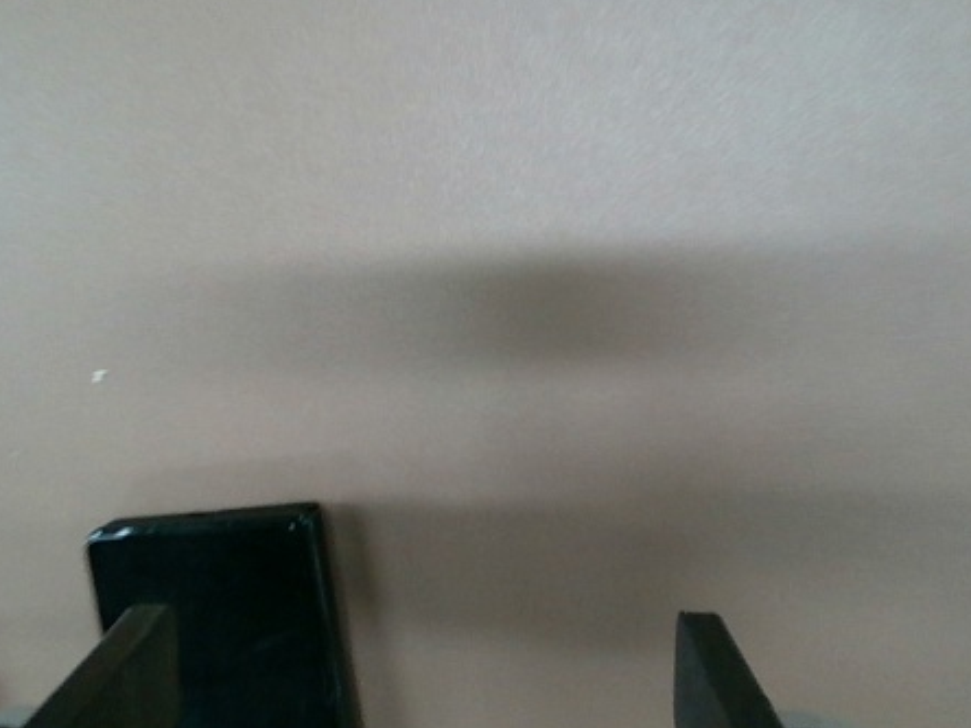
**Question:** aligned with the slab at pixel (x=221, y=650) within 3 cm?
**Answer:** No

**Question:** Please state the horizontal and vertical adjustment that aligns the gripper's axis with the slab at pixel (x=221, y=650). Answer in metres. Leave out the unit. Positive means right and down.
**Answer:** [-0.065, 0.044]

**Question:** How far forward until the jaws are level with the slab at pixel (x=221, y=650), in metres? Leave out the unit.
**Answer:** 0.077

